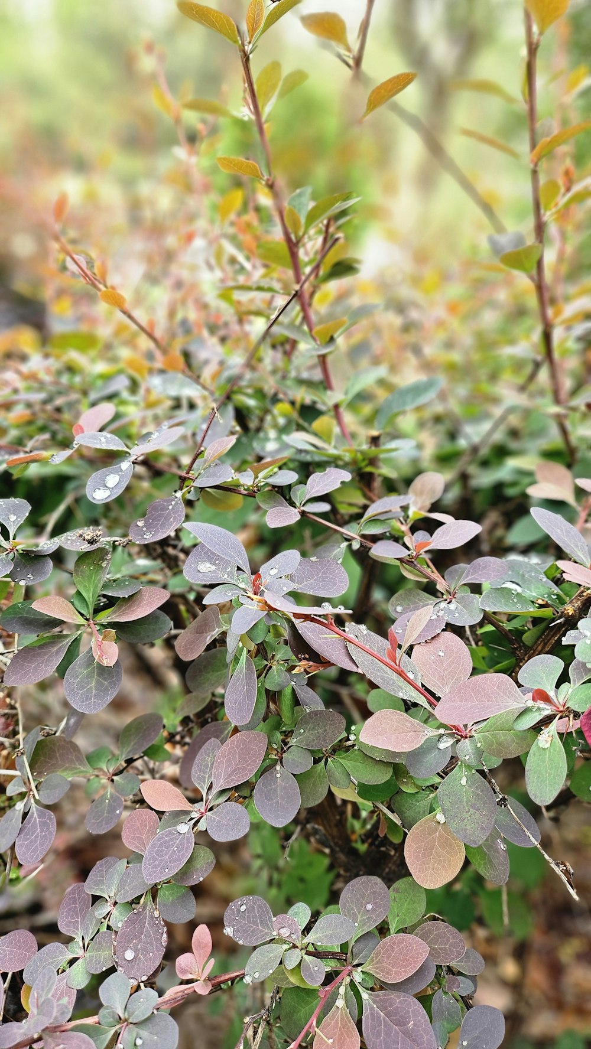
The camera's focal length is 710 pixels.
Held next to each other, which is bigger, the purple leaf located at (479,700) or the rosette of leaves located at (212,805)?
=> the rosette of leaves
The green leaf located at (546,767) — how wide is it in reality? I need it in cm.
=> 1 centimetre
The upright stem located at (541,235) vs the green leaf located at (546,767), which is nearer the lens?
=> the green leaf
how long the green leaf located at (546,767) in real life
I need it in cm.
=> 2 centimetres
